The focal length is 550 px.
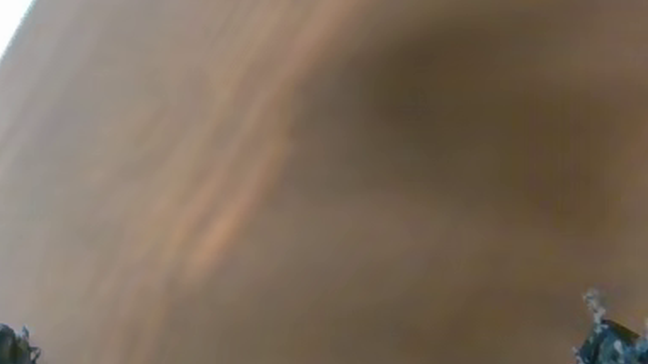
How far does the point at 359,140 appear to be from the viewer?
0.819ft

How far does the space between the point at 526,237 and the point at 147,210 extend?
8.27 inches

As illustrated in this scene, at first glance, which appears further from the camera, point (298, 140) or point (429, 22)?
point (298, 140)

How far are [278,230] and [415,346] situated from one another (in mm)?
85

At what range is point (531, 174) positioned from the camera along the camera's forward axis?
0.675ft

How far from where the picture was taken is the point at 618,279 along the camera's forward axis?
0.601ft

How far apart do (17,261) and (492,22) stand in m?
0.35

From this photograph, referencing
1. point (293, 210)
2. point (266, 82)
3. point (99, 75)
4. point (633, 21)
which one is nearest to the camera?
point (633, 21)

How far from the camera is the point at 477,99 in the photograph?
22.4cm

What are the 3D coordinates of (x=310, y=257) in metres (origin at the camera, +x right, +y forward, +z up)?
(-0.007, 0.249, -0.034)

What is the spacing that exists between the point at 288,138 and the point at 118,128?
0.14 metres

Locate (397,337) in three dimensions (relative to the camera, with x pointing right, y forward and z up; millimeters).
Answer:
(28, 218, -61)

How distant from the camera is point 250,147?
285 mm

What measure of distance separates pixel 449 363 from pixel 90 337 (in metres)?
0.22

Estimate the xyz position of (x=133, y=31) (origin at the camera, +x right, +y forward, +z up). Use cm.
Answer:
(-13.2, 37.2, 10.4)

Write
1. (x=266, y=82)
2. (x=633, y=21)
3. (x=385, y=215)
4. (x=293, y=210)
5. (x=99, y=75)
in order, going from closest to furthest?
(x=633, y=21) → (x=385, y=215) → (x=293, y=210) → (x=266, y=82) → (x=99, y=75)

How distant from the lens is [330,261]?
0.24 m

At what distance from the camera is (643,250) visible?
18.1 centimetres

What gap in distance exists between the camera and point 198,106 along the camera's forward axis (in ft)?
1.04

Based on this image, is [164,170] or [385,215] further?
[164,170]

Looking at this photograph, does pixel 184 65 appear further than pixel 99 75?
No

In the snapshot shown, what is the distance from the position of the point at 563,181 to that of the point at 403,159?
63mm

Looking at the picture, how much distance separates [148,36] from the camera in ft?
1.18
